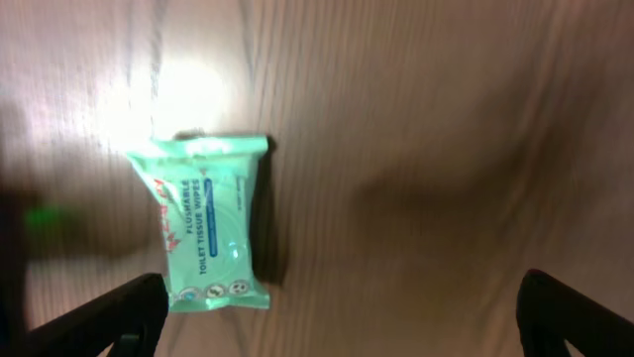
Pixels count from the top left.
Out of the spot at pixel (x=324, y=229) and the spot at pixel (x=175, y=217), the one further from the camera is the spot at pixel (x=324, y=229).
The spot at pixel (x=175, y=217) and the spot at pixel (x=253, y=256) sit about 7.5 centimeters from each other.
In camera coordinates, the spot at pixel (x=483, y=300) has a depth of 25.5 centimeters.
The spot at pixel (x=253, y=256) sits 25.0 centimeters from the camera.
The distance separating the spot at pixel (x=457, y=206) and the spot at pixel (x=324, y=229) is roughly 9.9 centimeters.
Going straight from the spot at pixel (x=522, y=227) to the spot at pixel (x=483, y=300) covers 6.6 centimeters.
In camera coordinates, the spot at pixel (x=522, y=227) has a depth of 23.9 centimeters.
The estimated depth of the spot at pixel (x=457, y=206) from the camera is 23.6 centimeters.
